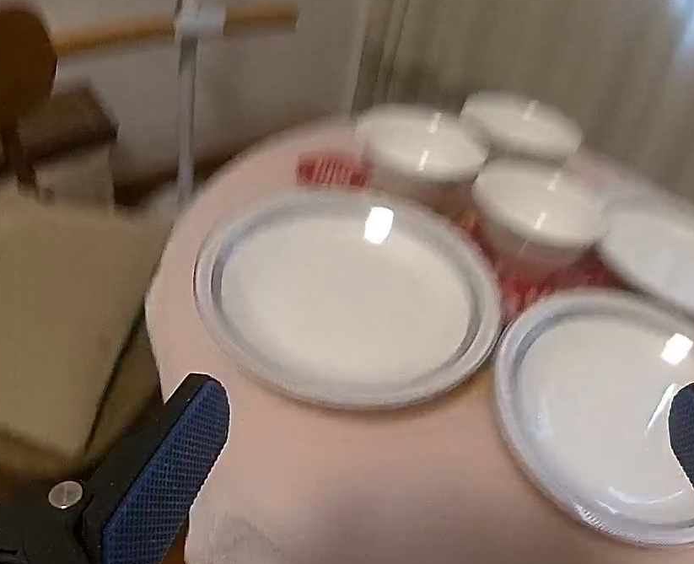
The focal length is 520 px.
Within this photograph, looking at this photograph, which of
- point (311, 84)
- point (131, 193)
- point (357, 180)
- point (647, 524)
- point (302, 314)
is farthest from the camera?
point (311, 84)

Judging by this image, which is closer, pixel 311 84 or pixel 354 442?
pixel 354 442

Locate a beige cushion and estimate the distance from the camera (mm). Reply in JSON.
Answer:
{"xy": [17, 302], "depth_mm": 626}

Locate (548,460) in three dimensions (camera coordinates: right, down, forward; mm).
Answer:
(113, 106, 288)

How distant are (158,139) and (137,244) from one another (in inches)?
41.80

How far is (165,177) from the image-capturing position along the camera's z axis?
1.73 m

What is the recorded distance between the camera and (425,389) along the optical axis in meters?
0.32

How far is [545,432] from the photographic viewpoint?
0.30m

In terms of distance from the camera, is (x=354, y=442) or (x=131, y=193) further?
(x=131, y=193)

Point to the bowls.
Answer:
(535,213)

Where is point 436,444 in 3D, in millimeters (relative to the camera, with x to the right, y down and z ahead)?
(49, 94, 298)

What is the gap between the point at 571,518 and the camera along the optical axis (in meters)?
0.26

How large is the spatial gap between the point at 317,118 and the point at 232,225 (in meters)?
1.76

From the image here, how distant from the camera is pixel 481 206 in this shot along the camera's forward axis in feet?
1.45

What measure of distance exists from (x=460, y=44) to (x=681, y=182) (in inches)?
30.78

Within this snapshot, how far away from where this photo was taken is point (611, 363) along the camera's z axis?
350 millimetres

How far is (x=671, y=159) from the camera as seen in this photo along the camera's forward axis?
3.794ft

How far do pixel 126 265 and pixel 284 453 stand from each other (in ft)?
1.70

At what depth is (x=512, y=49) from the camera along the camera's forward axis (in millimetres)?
1395
